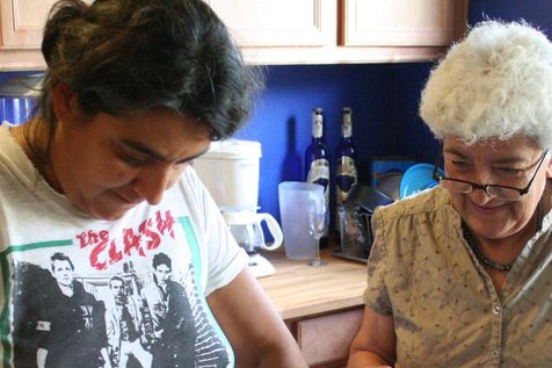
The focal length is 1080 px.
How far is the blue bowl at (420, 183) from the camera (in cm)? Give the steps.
Opposite edges: (399, 186), (435, 171)
Physical size ≈ 11.2 cm
Apparent size = √((435 - 399)² + (186 - 171)²) = 39 px
Distance = focal length · physical size / apparent size = 1080 · 11.2 / 39 = 310.2 cm
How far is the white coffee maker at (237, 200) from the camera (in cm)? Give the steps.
Opposite edges: (207, 150), (275, 271)
Physical size ≈ 35.4 cm
Apparent size = √((275 - 207)² + (271 - 150)²) = 139 px
Distance = focal length · physical size / apparent size = 1080 · 35.4 / 139 = 275.1 cm
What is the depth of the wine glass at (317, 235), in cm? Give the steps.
Opposite edges: (317, 200), (317, 266)
Physical size ≈ 18.0 cm
Apparent size = 266 - 200 = 66 px
Distance = focal length · physical size / apparent size = 1080 · 18.0 / 66 = 294.5 cm
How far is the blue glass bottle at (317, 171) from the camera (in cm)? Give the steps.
Opposite edges: (317, 107), (322, 235)
Physical size ≈ 37.6 cm
Apparent size = √((322 - 317)² + (235 - 107)²) = 128 px
Distance = focal length · physical size / apparent size = 1080 · 37.6 / 128 = 317.2 cm
